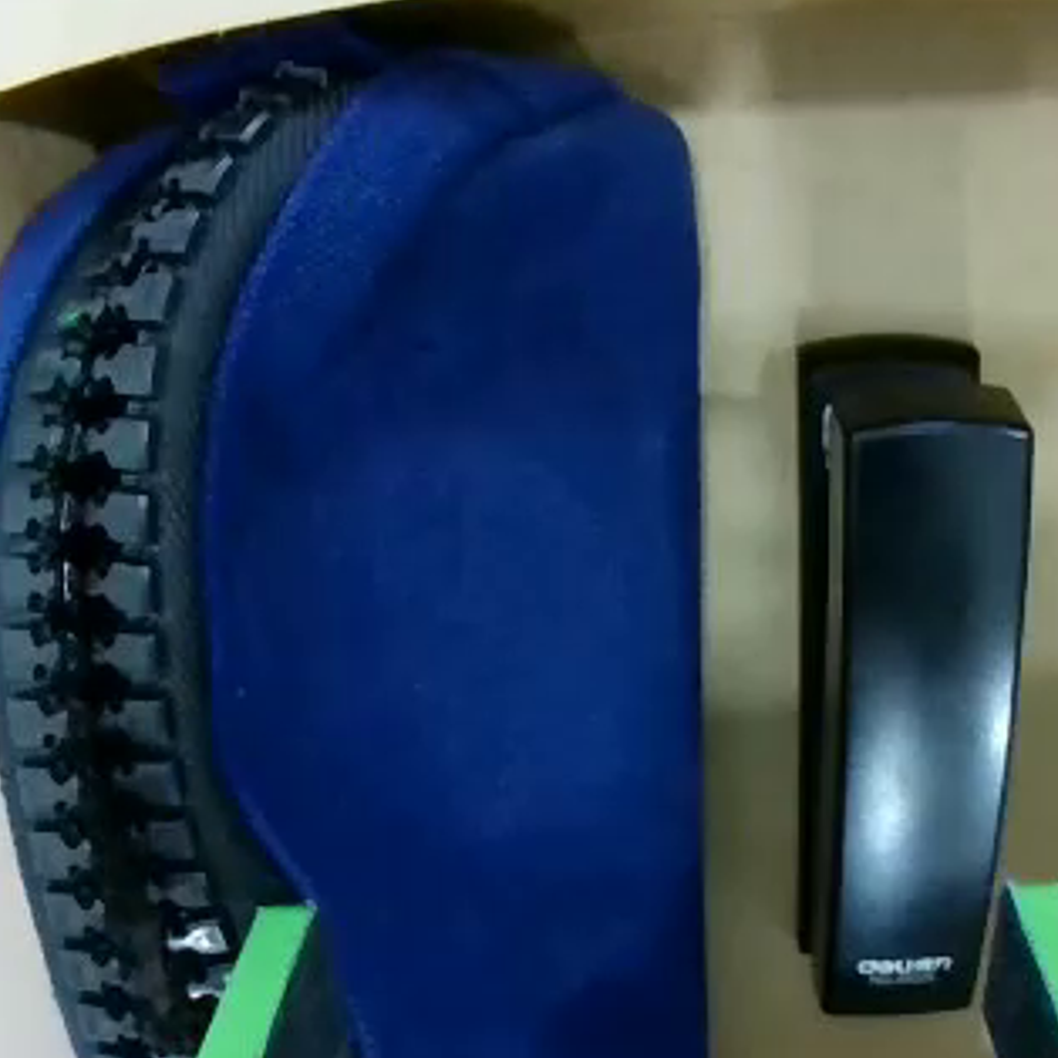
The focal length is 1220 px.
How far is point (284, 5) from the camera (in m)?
0.126
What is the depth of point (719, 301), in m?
0.214
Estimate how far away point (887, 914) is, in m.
0.201
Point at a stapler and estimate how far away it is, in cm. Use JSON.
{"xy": [921, 702], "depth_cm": 18.4}
